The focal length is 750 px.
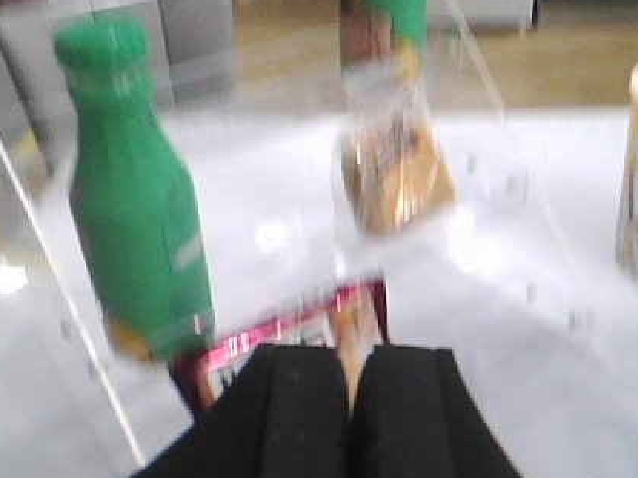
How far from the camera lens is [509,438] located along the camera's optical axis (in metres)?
0.52

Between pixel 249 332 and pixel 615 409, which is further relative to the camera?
pixel 615 409

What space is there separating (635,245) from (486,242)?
137 mm

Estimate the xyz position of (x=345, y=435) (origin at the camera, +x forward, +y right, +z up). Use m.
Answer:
(0.092, 0.003, -0.024)

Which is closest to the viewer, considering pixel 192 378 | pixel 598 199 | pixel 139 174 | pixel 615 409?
pixel 139 174

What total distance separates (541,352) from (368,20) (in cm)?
28.9

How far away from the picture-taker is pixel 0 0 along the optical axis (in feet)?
1.50

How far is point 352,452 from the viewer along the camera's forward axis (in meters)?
0.09

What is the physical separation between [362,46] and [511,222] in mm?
285

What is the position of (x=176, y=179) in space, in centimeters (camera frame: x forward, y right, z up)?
(40.0, -7.5, 3.2)

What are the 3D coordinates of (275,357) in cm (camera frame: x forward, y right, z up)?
(10.8, -0.6, -1.7)

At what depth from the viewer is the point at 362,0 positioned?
1.726 ft

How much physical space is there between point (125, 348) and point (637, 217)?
0.43 m

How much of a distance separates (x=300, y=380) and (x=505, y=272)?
0.60 metres

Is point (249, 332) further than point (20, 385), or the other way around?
point (20, 385)

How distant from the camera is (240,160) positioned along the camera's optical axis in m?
0.88

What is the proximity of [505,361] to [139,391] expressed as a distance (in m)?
0.28

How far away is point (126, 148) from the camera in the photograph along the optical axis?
1.248 feet

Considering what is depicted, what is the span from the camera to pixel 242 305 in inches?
25.72

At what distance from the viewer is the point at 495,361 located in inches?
22.99

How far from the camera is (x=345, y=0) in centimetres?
53.9

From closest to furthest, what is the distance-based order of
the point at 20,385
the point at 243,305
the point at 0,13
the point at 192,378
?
the point at 192,378 → the point at 0,13 → the point at 20,385 → the point at 243,305

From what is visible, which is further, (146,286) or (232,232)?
(232,232)
